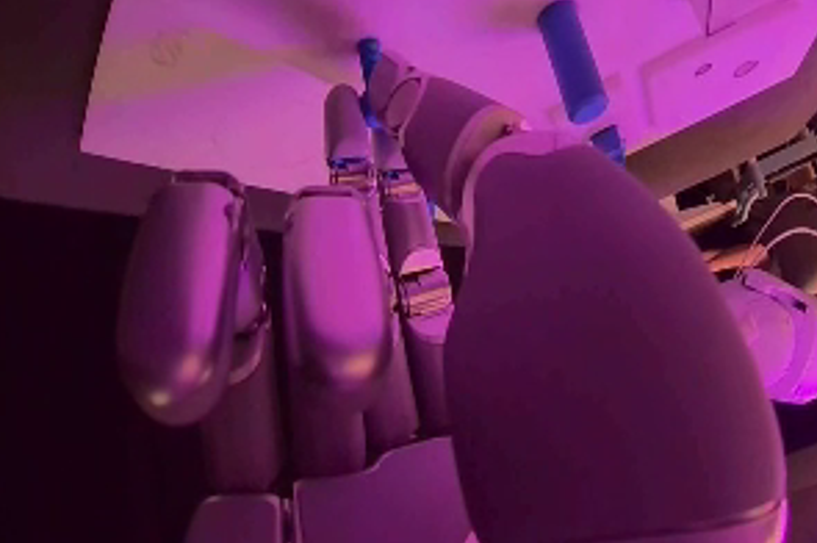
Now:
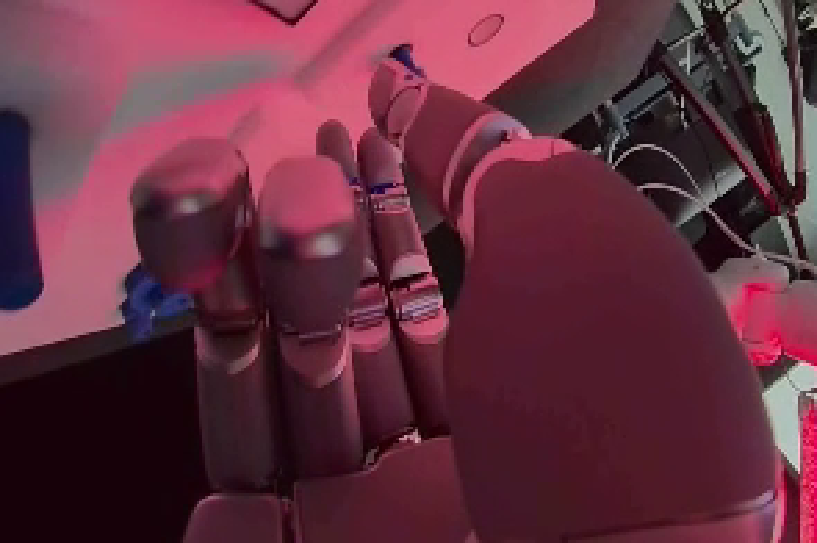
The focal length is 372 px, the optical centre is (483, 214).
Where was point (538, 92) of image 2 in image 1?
[732, 127]
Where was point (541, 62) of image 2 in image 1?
[747, 102]
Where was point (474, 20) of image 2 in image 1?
[741, 60]
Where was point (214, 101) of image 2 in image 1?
[606, 56]
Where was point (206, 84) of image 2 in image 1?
[613, 44]
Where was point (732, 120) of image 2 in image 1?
out of view
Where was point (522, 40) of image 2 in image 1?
[750, 81]
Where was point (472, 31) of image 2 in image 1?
[735, 67]
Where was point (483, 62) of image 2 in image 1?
[726, 90]
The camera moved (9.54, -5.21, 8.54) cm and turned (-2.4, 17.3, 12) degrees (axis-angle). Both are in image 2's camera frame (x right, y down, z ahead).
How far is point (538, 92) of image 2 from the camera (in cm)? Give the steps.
Same point in image 1: (732, 127)
Lens distortion: too large to triangulate
Depth ≈ 37.8 cm
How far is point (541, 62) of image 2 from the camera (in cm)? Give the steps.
Same point in image 1: (747, 102)
Lens distortion: too large to triangulate
Depth ≈ 31.0 cm
